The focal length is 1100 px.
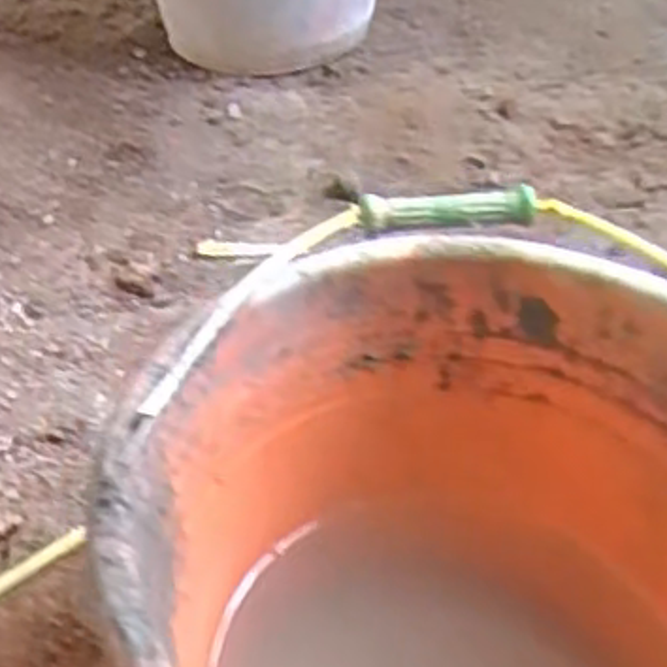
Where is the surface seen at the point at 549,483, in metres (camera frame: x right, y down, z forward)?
(0.101, 0.070, 0.537)

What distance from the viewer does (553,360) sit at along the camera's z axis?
515 millimetres

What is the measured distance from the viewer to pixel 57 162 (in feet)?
2.858

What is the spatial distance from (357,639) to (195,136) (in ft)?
1.574

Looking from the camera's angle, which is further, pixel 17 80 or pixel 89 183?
pixel 17 80

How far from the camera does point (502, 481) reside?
0.546 metres

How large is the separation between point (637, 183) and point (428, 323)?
42.1cm

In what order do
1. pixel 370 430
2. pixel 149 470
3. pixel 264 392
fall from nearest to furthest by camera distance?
1. pixel 149 470
2. pixel 264 392
3. pixel 370 430

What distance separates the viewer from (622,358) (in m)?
0.499

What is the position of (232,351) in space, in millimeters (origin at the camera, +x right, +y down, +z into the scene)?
(-43, 8, 472)

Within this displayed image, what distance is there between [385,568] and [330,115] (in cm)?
47.4

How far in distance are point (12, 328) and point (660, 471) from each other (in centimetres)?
42.8

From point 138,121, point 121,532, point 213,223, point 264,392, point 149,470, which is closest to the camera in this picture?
point 121,532

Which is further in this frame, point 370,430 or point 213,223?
point 213,223

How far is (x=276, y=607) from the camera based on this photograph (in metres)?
0.594

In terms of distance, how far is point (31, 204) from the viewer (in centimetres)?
83.6

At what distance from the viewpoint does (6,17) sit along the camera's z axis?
3.620ft

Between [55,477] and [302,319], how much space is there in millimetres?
223

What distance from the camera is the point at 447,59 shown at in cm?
102.0

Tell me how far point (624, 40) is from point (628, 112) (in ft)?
0.424

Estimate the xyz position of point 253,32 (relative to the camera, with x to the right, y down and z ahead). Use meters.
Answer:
(-0.067, -0.253, 0.917)

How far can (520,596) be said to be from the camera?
22.00 inches

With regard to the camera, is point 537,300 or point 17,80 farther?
point 17,80
